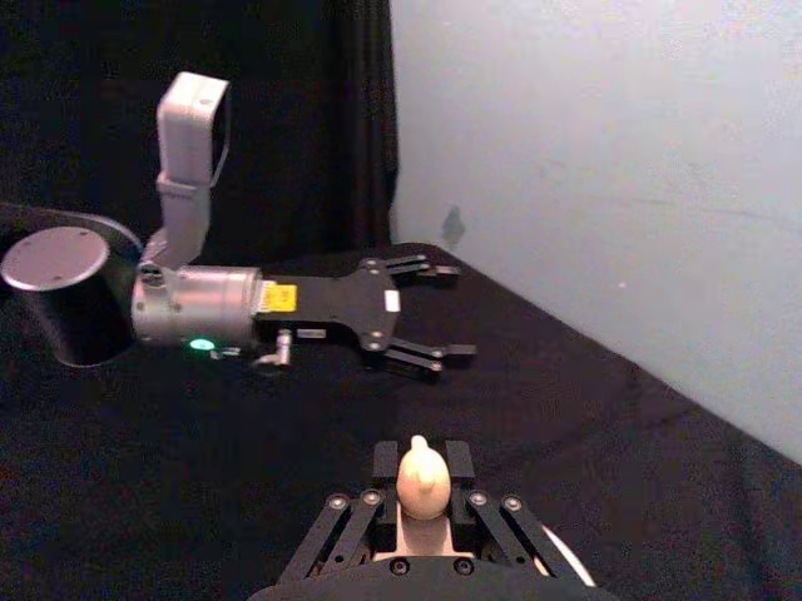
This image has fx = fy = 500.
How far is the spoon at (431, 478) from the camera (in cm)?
14.2
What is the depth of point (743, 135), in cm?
38.5
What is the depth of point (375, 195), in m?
0.94
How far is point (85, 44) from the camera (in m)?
0.71
